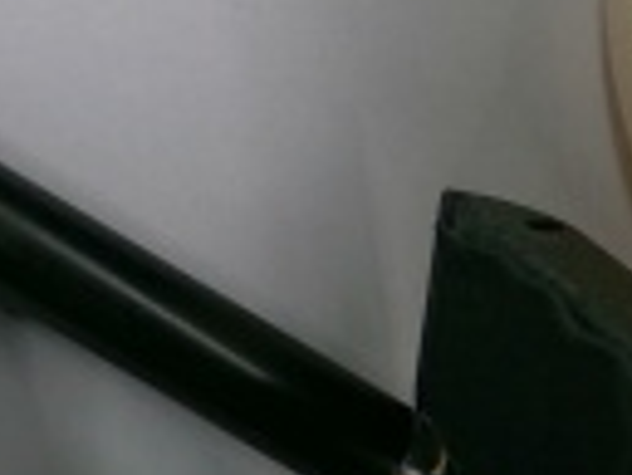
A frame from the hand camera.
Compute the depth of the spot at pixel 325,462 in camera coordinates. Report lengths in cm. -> ~9.3 cm.
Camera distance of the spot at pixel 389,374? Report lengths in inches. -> ~4.7 in.
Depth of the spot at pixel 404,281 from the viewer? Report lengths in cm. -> ~12.0 cm.
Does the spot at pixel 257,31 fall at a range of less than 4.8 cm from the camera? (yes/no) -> No.
